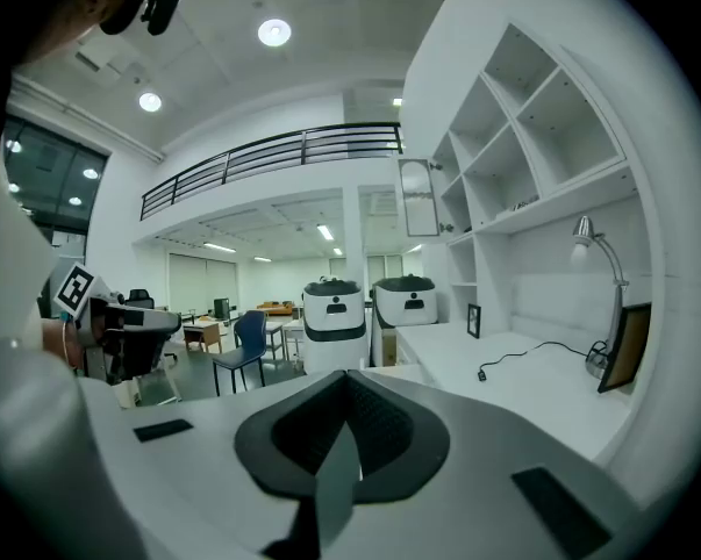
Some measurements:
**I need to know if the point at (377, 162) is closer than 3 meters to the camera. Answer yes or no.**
Yes.

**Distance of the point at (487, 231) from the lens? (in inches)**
About 27.6 inches.

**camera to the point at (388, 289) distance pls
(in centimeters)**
It's about 146.1 centimeters away.

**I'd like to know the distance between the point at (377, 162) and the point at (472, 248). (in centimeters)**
It's about 191.2 centimeters.

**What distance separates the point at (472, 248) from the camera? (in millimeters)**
981 millimeters or so.

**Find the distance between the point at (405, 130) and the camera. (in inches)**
About 81.3 inches from the camera.

